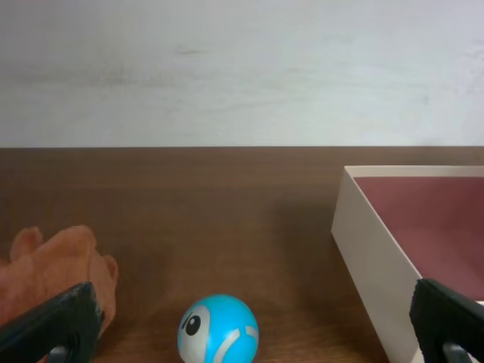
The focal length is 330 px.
Query: Excluding the object nearer the left edge of the view, which one remains, the brown plush or the blue ball?
Result: The blue ball.
Query: Which edge of the image, right or left, should be trimmed inward to remove the blue ball while keeping the brown plush?
Result: Right.
